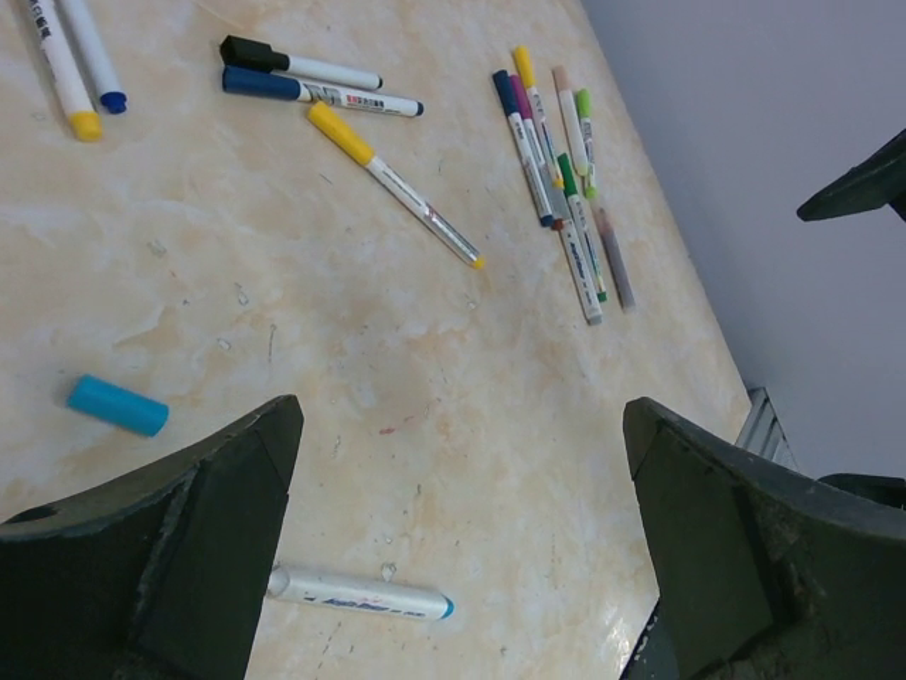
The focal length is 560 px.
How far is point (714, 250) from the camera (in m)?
0.733
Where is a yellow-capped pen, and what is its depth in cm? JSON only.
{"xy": [524, 60], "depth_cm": 50.2}
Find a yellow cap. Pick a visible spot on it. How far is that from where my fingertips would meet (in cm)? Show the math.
Where the fingertips would meet: pixel (463, 412), depth ≈ 14.9 cm
Yellow cap: pixel (322, 114), depth ≈ 30.2 cm
Forward = object depth − fingertip depth = 30.2 − 14.9 = 15.3 cm
Right of the fingertips ≈ -7.7 cm
Down from the fingertips ≈ -14.4 cm
Distance = √(forward² + right² + down²) = √(15.3² + (-7.7)² + (-14.4)²) = 22.4 cm
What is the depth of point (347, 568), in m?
0.248
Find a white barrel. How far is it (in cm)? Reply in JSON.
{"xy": [293, 584], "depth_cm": 21.8}
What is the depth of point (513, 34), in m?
0.521
